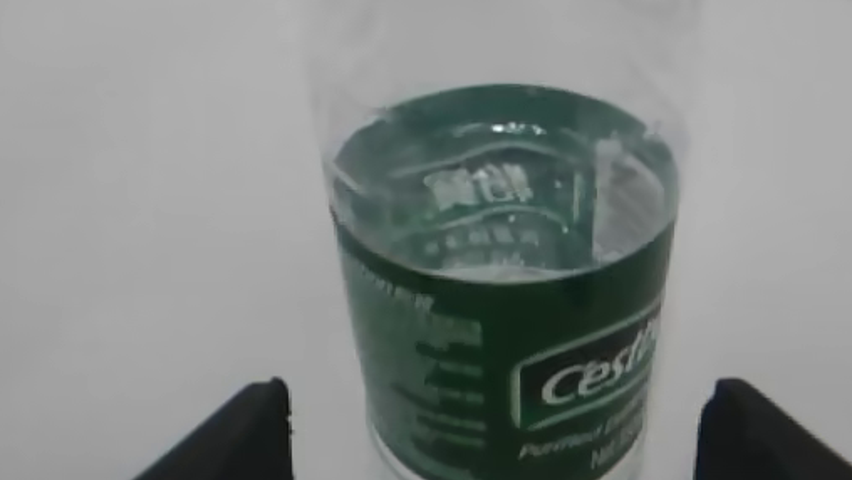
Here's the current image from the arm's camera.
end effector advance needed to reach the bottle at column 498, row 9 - 30.0 centimeters
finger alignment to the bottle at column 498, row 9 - 1.0 centimeters to the right, 1.0 centimeters up
